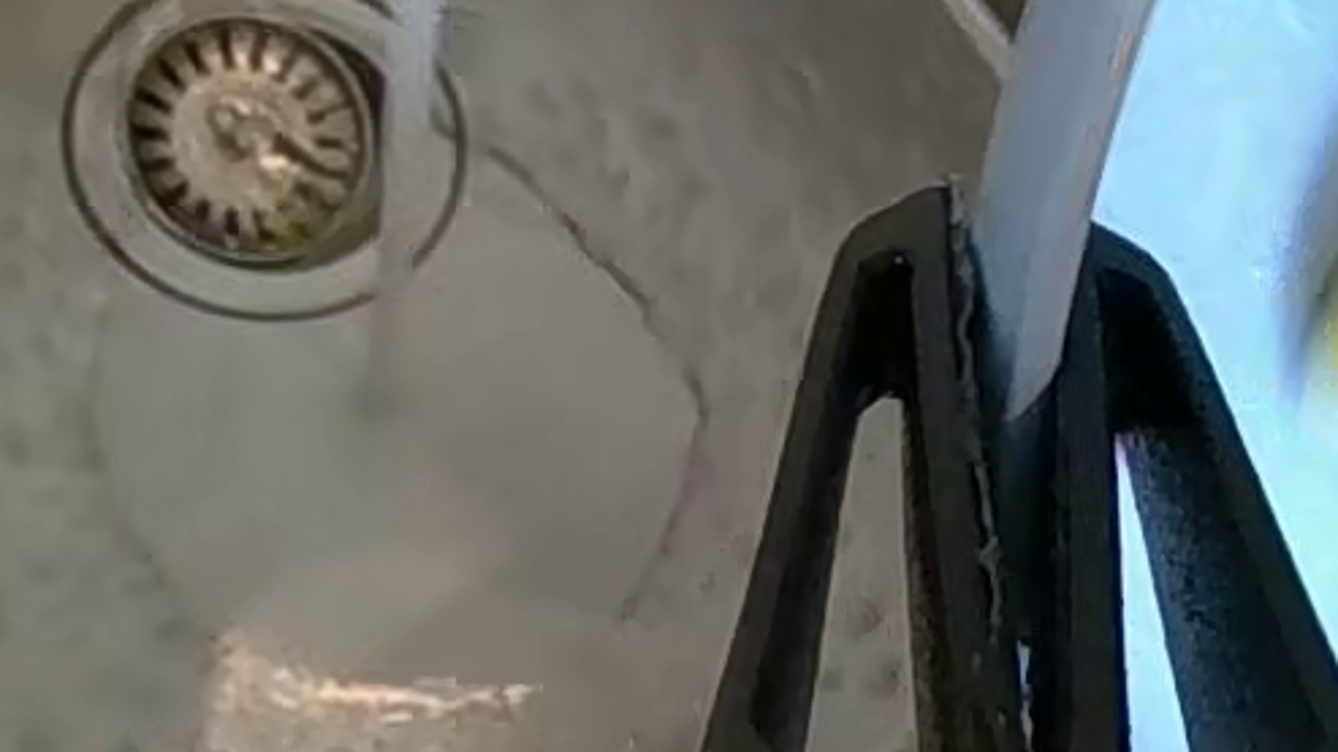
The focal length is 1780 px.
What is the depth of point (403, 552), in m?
0.54
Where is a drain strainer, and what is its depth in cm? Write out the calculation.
Pixel: (253, 101)
Opposite edges: (252, 17), (252, 267)
Size in pixels = 267 − 17 = 250 px
Real size ≈ 8.3 cm
Distance from the camera = focal length × real size ÷ size in pixels = 1780 × 8.3 ÷ 250 = 59.1 cm
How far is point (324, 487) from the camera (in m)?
0.53
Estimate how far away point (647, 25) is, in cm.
61.6
